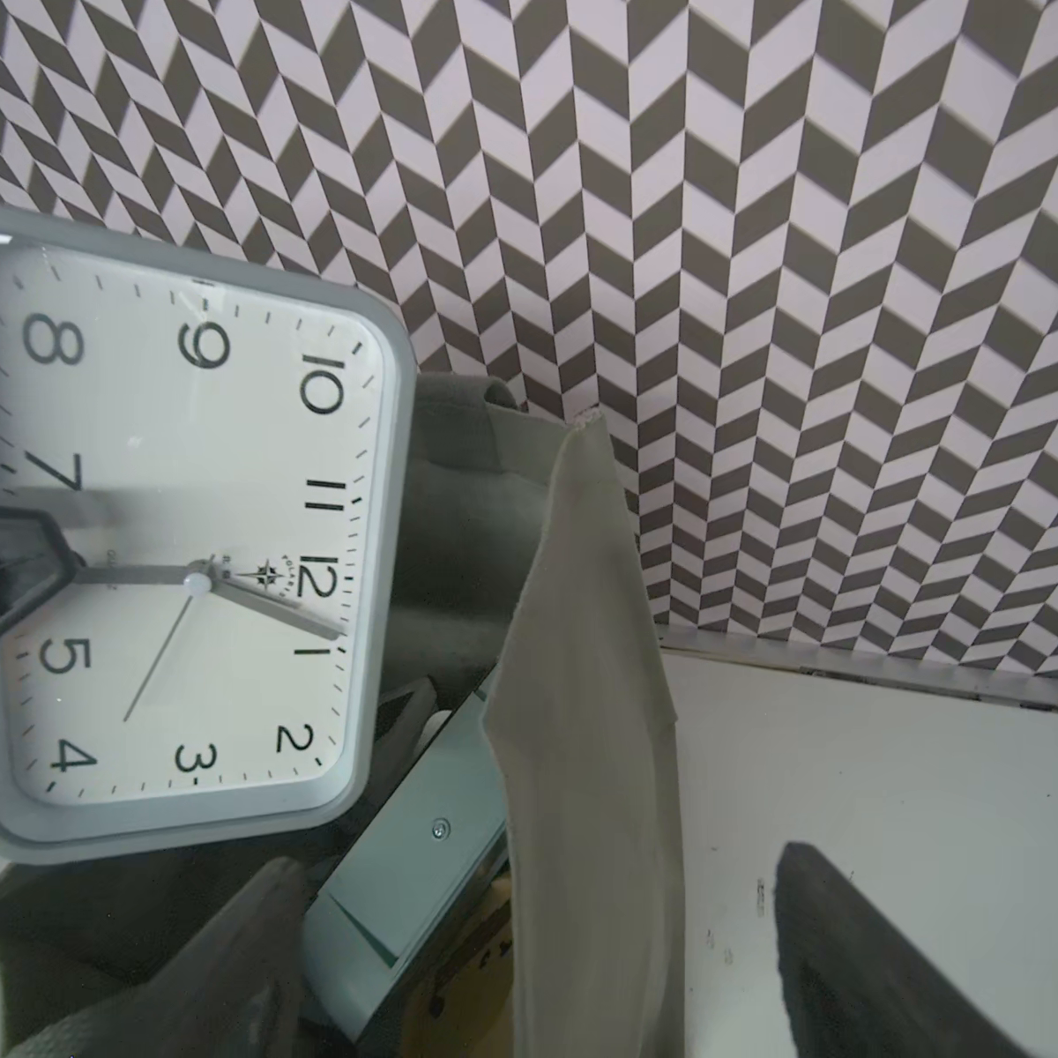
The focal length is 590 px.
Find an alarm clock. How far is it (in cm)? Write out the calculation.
Pixel: (168, 394)
Endpoints: (144, 239), (217, 839)
Size in the image = √((217 - 144)² + (839 - 239)²) = 604 px
True size ≈ 15.6 cm
Distance from the camera = focal length × true size / size in the image = 590 × 15.6 / 604 = 15.2 cm
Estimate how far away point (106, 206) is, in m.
0.38
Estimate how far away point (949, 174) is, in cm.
24.3
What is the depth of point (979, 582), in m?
0.40
